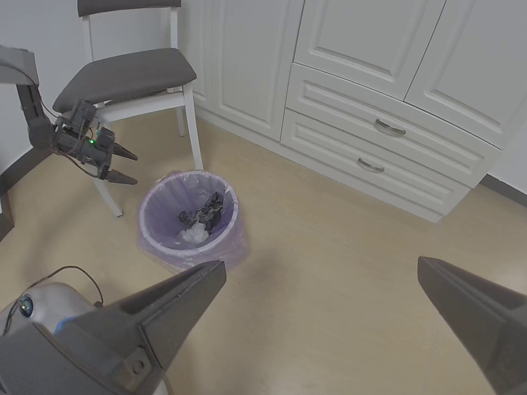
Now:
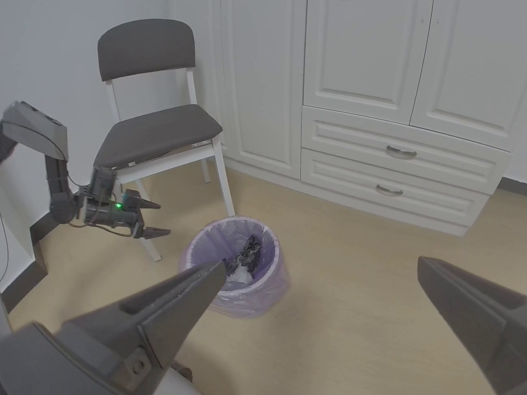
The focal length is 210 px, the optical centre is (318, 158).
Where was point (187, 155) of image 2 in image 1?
[157, 102]
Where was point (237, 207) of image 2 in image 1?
[207, 162]
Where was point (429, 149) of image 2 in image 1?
[420, 130]
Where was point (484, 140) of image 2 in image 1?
[477, 132]
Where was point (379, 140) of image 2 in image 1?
[369, 112]
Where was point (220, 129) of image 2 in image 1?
[194, 76]
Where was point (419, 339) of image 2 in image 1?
[381, 321]
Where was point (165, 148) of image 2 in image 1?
[133, 93]
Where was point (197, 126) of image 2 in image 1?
[173, 71]
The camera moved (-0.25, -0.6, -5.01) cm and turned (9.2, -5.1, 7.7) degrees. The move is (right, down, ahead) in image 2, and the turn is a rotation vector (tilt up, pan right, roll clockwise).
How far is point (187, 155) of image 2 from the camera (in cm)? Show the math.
In image 1: (157, 102)
Lens distortion: too large to triangulate
Depth ~ 55.3 cm
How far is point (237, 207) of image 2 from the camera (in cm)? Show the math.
In image 1: (207, 162)
Lens distortion: too large to triangulate
Depth ~ 91.2 cm
